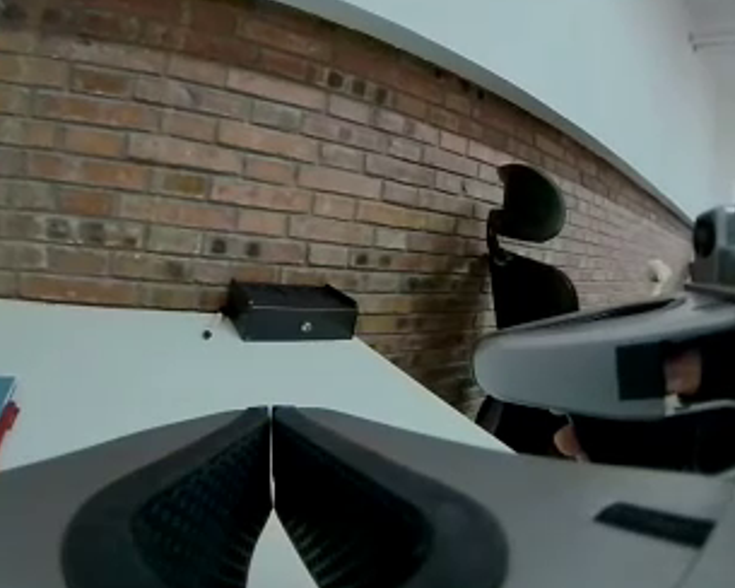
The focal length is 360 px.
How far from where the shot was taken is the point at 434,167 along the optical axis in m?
0.991

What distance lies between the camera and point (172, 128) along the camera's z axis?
577 millimetres

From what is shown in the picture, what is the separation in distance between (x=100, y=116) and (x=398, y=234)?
2.489 ft

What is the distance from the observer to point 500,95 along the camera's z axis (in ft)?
3.301

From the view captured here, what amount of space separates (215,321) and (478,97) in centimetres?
97.3

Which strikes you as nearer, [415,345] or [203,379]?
[203,379]

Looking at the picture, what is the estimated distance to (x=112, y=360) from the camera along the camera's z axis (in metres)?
0.453

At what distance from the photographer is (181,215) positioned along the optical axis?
0.640 m

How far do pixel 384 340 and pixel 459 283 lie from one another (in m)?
0.310

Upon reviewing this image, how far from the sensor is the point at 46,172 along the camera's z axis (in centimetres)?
46.3

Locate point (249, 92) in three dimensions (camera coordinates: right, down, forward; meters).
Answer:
(-0.226, -0.411, 0.644)

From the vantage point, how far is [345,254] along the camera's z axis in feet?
2.937

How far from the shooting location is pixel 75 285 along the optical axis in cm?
55.4

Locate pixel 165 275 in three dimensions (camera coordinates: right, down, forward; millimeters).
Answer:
(-399, -26, 655)

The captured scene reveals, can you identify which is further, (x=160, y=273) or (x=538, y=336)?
(x=160, y=273)

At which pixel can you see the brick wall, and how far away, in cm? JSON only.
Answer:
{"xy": [162, 160], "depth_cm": 58.4}

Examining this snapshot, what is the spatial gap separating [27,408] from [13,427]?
38 millimetres

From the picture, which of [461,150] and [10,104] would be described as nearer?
[10,104]
